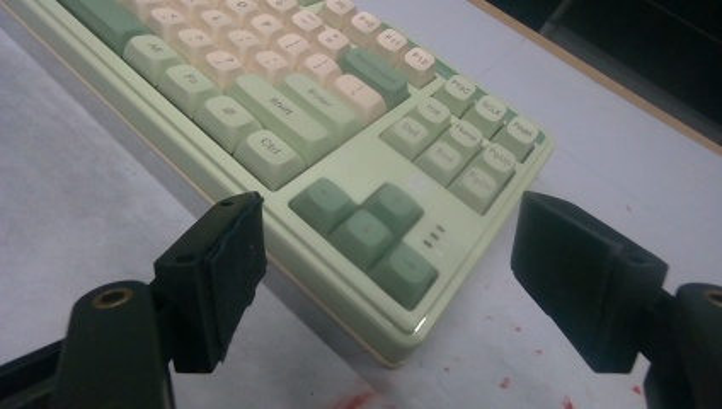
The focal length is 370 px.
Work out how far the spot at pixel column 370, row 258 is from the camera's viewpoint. 12.8 centimeters
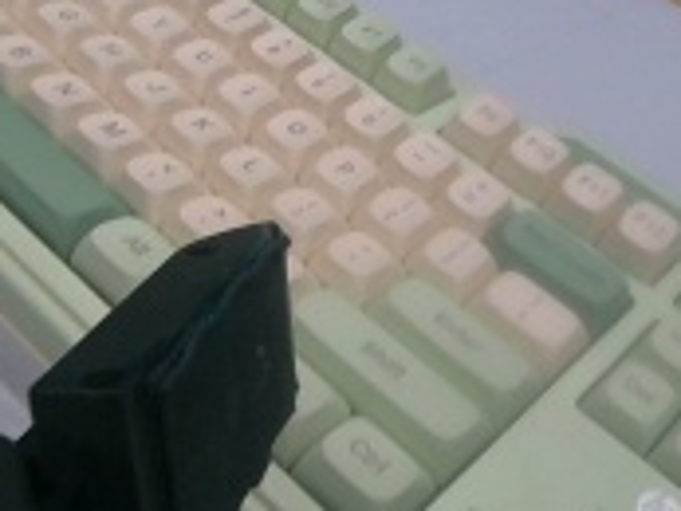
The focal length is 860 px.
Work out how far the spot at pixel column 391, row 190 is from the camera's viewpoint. 22.1 centimeters
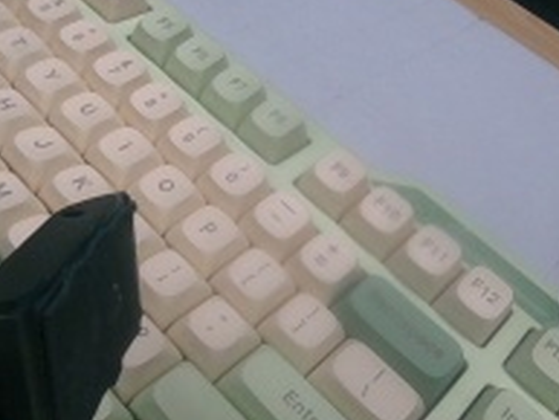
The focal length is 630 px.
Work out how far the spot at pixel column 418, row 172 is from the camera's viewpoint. 27.2 centimeters
